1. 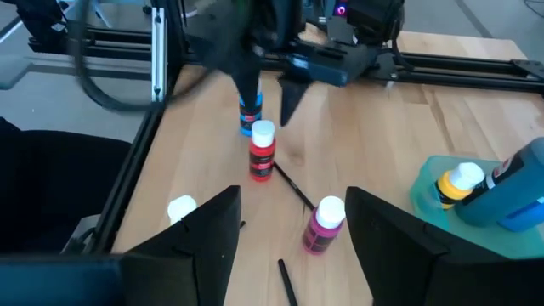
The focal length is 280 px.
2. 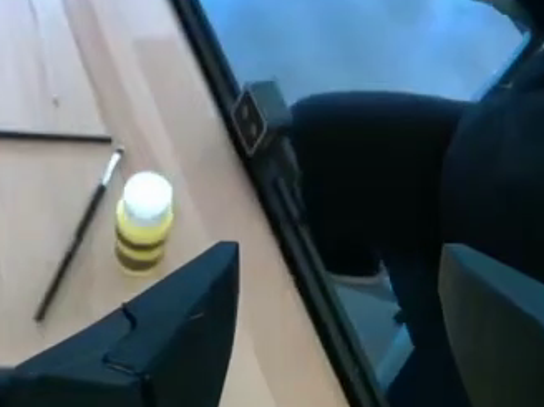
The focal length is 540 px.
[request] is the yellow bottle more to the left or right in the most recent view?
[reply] left
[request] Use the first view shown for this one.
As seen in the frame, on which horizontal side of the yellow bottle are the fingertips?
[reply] left
